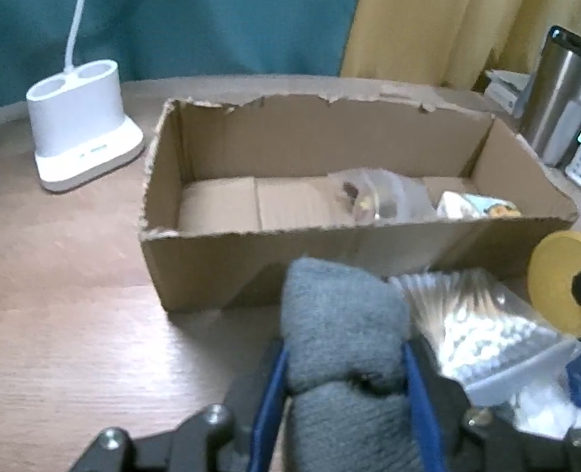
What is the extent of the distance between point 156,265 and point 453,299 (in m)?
0.144

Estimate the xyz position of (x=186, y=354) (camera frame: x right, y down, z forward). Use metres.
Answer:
(-0.055, 0.059, 0.169)

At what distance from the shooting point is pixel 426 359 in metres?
0.097

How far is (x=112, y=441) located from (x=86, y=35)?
47.8 centimetres

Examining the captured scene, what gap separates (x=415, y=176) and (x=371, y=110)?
7.7 centimetres

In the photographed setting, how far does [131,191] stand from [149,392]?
0.528ft

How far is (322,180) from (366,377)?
0.196 metres

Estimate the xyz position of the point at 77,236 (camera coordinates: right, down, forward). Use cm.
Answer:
(-15.2, -0.2, 22.0)

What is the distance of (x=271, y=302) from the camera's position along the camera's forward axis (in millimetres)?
191

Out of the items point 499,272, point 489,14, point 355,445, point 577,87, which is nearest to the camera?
point 355,445

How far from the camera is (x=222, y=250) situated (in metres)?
0.150

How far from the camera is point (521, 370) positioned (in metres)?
0.128

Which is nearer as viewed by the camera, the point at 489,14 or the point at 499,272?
the point at 499,272

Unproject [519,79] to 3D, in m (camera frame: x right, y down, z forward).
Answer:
(0.358, -0.265, 0.448)

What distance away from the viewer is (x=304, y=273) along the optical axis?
0.431ft

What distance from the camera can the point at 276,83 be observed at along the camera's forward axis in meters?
0.431

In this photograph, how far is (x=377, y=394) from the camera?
0.093 m

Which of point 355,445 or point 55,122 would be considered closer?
point 355,445

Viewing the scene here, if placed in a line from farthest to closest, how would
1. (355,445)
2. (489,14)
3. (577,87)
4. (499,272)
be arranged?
(489,14), (577,87), (499,272), (355,445)

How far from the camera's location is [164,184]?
0.634 ft

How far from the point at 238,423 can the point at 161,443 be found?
21 mm

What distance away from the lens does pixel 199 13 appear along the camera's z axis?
14.49 inches

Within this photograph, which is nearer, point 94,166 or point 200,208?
point 200,208
